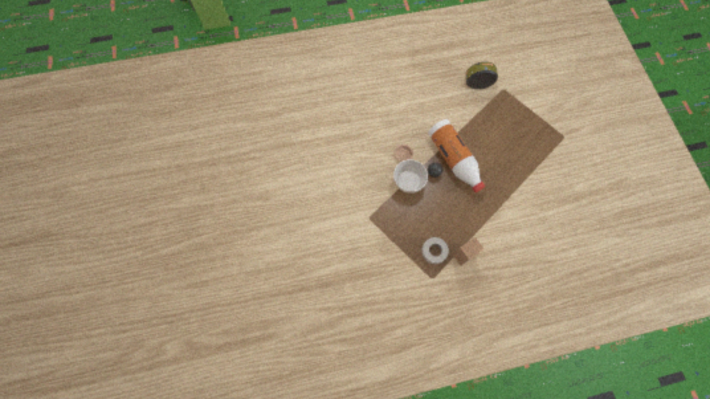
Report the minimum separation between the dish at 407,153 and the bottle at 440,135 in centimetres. 5.7 centimetres.
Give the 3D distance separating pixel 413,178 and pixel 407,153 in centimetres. 7.6 centimetres.
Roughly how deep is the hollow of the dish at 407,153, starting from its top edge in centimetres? 0.8 centimetres.
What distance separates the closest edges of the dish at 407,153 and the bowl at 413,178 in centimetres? 1.8 centimetres.
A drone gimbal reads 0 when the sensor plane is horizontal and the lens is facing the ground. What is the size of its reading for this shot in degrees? 19 deg.
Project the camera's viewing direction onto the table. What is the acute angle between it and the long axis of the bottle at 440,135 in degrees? 27 deg.
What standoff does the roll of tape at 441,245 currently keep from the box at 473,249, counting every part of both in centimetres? 1.3 centimetres.
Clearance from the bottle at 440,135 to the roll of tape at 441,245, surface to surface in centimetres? 14.9 centimetres.
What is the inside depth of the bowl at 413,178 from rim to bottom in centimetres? 3.8 centimetres.
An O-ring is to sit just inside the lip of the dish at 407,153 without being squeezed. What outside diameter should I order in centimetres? 4.2 centimetres.
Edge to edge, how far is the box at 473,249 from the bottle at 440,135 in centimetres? 13.1 centimetres.
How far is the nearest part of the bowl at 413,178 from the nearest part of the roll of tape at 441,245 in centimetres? 12.0 centimetres.
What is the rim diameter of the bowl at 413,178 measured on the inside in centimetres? 8.2 centimetres.
